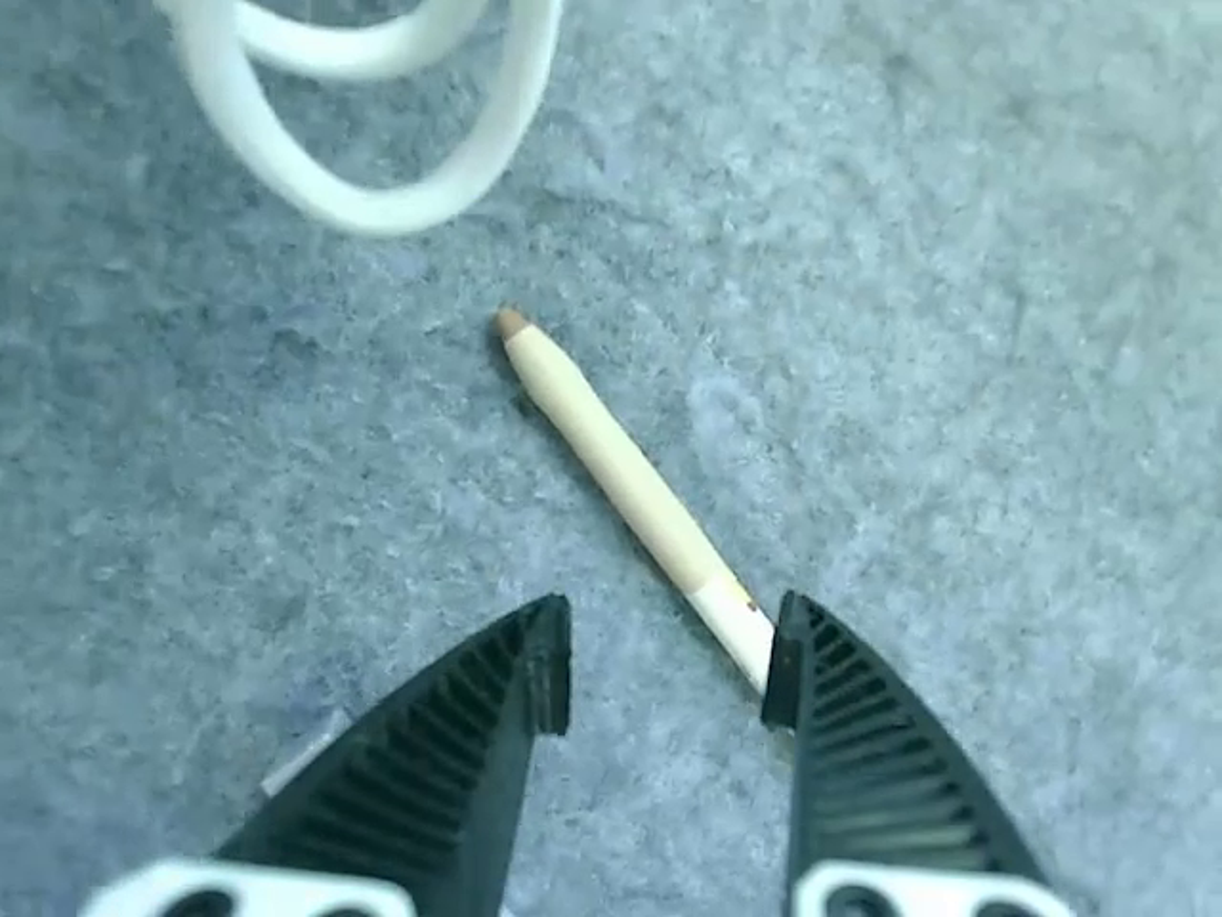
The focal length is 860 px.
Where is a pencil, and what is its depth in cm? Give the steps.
Location: (621, 480)
Opposite edges: (618, 511), (661, 478)
Apparent span = sqrt((661 - 618)^2 + (511 - 478)^2) = 54 px
Real span: about 1.1 cm
Depth = focal length * real span / apparent span = 860 * 1.1 / 54 = 17.5 cm
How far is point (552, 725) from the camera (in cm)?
12.1
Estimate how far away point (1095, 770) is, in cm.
20.0
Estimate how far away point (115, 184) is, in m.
0.167
